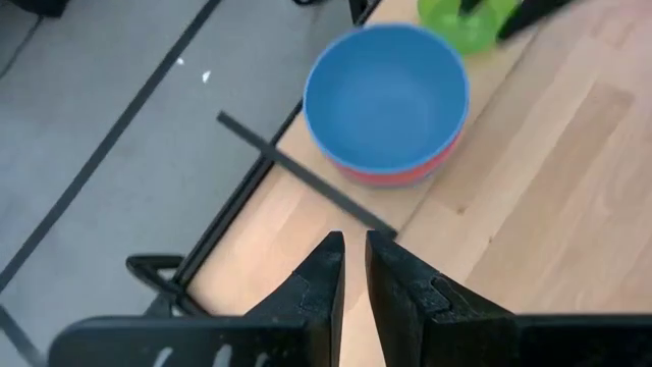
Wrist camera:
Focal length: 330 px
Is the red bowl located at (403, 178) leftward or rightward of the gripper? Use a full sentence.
Horizontally, the red bowl located at (403, 178) is offset from the gripper to the right.
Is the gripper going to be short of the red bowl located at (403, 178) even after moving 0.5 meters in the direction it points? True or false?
False.
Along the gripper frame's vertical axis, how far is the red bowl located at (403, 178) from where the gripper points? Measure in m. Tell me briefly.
It's 0.040 meters down in the gripper's frame.
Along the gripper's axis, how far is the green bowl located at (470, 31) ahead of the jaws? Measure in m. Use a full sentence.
The green bowl located at (470, 31) lies ahead of the gripper tips, along the gripper axis, by 0.373 meters.
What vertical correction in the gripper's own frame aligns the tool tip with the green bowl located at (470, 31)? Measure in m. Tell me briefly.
You'd move 0.101 meters up.
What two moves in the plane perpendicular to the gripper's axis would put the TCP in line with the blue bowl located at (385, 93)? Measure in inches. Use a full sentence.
It's 2.0 inches to the right and 1.1 inches up in the gripper's frame.
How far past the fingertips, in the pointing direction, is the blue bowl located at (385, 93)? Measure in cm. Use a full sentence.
The approach-axis offset between the TCP and the blue bowl located at (385, 93) is 27.9 centimeters.
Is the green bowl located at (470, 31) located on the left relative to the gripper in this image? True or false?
False.
